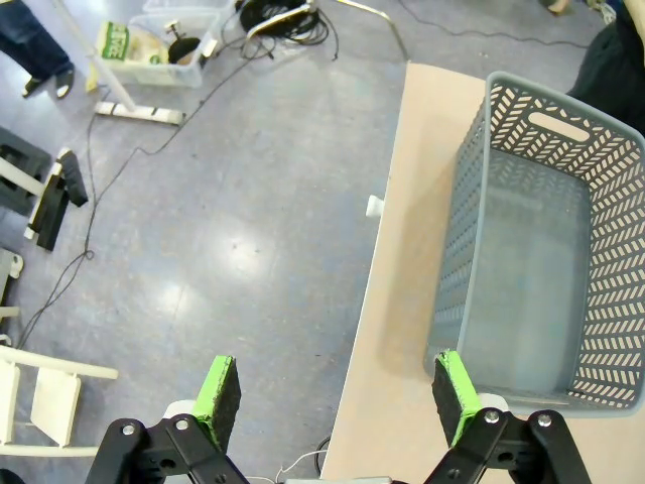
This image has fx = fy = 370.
Please report the distance between the lens and point x=334, y=117. Give it in centimeters. Format: JSON
Answer: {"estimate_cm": 141}
Need to know if point x=476, y=106 is further from the camera than point x=395, y=412. Format: JSON
Answer: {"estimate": true}
From this vantage point, how far off is point x=202, y=249? Give it in centimeters. Format: JSON
Answer: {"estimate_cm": 129}
